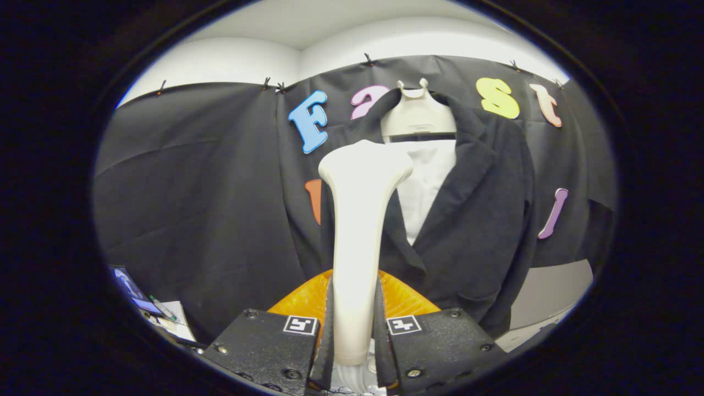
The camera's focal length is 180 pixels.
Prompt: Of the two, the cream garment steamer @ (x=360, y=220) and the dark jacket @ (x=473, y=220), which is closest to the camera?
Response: the cream garment steamer

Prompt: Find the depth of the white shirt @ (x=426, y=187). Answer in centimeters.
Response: 26.7 cm

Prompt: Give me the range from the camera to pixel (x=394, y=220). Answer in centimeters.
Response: 27.1 cm

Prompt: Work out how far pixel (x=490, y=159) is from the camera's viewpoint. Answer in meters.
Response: 0.200 m

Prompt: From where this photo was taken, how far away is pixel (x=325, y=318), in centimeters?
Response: 6.8 cm

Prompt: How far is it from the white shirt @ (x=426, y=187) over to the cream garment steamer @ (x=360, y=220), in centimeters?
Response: 18.2 cm

